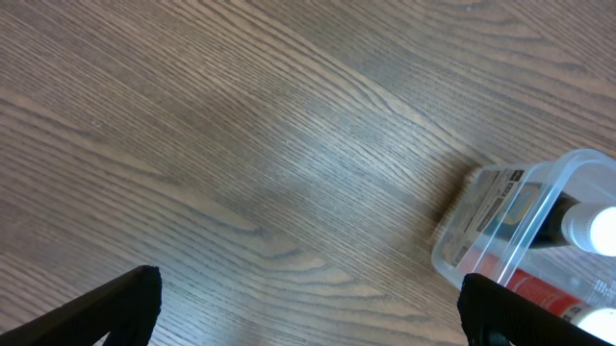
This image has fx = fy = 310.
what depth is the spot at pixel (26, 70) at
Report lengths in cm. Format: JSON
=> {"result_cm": 24.8}
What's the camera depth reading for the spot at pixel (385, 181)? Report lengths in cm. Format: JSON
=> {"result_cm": 28.3}
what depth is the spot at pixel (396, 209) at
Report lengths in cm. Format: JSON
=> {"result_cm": 28.6}
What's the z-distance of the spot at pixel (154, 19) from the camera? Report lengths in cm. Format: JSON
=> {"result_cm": 25.5}
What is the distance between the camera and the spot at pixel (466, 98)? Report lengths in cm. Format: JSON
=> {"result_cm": 28.6}
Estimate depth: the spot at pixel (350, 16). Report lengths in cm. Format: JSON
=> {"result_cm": 27.1}
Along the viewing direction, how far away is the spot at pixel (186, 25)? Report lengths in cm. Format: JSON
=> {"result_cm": 25.8}
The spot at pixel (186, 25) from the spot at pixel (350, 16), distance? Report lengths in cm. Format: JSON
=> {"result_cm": 14.0}
